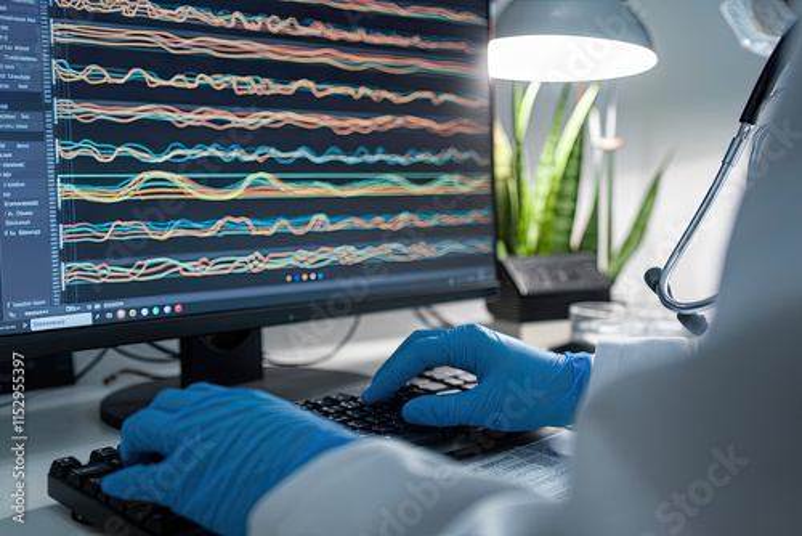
Q1. What's the camera's distance to the plant pot located at <546, 286>, in centimetres? A rough figure will do. Use a full sentence.
A1. The camera sees the plant pot located at <546, 286> at a depth of 126 cm.

Q2. How far into the scene is the blue latex glove located at <498, 374>, counting from the camera, in centimetres? A rough figure will do. Use a full sentence.
A2. Measured from the camera, the blue latex glove located at <498, 374> is 88 cm away.

Q3. Let me check the distance from the plant pot located at <546, 286> to the monitor stand located at <231, 371>. Report lengths in centimetres. A rough figure will do. Use a full sentence.
A3. The vector from the plant pot located at <546, 286> to the monitor stand located at <231, 371> has a length of 41 cm.

